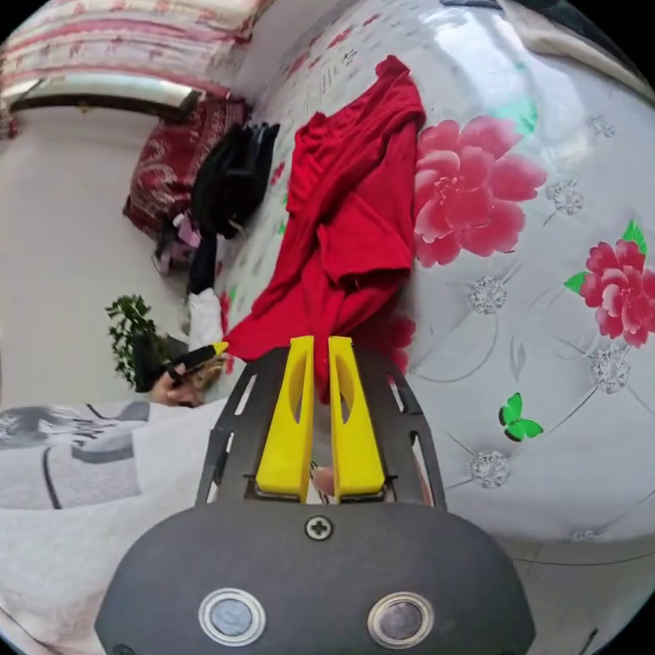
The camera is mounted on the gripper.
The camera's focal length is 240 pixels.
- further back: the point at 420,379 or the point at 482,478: The point at 420,379
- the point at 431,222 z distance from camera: 0.245 meters
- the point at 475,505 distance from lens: 0.152 meters
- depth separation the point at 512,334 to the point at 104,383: 0.882 meters
